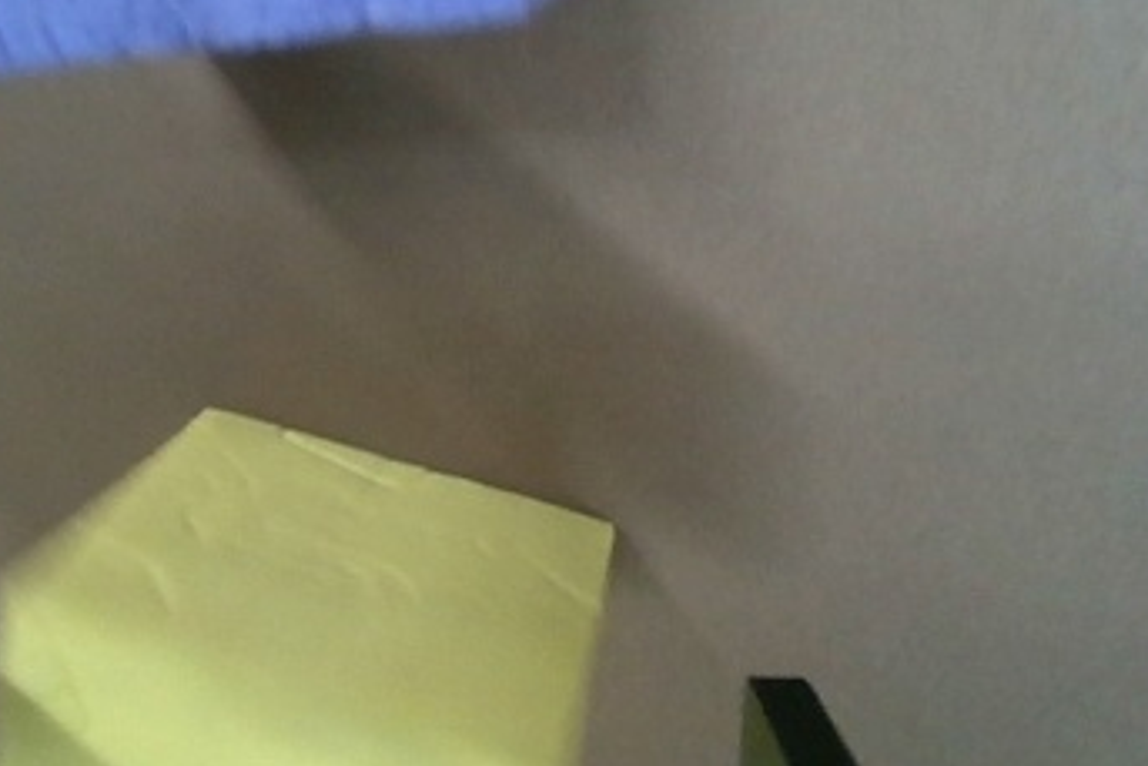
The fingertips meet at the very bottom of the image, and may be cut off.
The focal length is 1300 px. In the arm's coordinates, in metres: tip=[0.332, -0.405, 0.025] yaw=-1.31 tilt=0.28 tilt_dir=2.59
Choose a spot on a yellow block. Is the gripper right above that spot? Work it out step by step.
Yellow block: at (289, 680)
Spot straight below the gripper: (364, 742)
Offset right in the picture ≈ -0.001 m
Offset up in the picture ≈ 0.022 m
Picture right, in the arm's axes = (cos(yaw), sin(yaw)) = (cos(-1.31), sin(-1.31)) = (0.258, -0.966)
Picture up, in the arm's axes = (-sin(yaw), cos(yaw)) = (0.966, 0.258)
Move = offset right * picture right + offset up * picture up = -0.001 * (0.258, -0.966) + 0.022 * (0.966, 0.258) = (0.021, 0.007) m
Goal = tip + move = (0.332, -0.405) + (0.021, 0.007) = (0.353, -0.398) m
Distance to move = sqrt(0.021^2 + 0.007^2) = 0.022 m
Lined up (within 0.02 m)? 0.022 >= 0.02, so no
